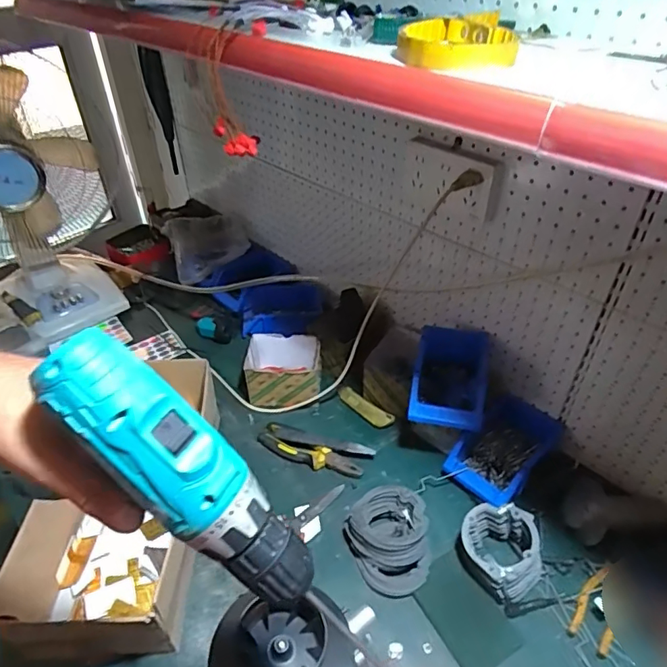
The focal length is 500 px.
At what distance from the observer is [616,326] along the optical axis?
705mm

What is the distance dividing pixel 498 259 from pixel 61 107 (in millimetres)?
936

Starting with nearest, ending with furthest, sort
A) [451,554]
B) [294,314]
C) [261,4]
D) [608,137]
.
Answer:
[608,137], [261,4], [451,554], [294,314]

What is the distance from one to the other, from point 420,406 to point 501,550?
0.243 metres

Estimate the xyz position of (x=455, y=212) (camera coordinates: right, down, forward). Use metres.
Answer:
(0.194, -0.192, 0.805)

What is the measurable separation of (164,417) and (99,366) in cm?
4.0

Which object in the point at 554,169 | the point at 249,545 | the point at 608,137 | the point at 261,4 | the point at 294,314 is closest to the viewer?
the point at 249,545

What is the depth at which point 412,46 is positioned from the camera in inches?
17.27

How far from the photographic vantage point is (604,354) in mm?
738

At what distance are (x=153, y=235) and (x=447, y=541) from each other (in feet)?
3.682

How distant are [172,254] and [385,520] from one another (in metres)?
0.956

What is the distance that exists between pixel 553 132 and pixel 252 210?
1003mm

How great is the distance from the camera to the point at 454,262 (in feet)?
2.863

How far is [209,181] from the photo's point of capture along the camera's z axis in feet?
5.328

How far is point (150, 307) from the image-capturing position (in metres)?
1.256

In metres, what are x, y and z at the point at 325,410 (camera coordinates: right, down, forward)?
(-0.016, 0.149, 0.984)

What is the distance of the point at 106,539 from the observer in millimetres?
758

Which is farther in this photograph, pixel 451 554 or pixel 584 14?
pixel 451 554

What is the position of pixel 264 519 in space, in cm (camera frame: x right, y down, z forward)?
(-3.8, 10.2, 27.6)

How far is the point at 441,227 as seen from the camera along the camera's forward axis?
85.1 centimetres

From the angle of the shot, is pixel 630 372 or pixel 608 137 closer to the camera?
pixel 608 137

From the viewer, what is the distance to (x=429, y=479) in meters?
0.841

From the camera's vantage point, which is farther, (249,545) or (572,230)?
(572,230)
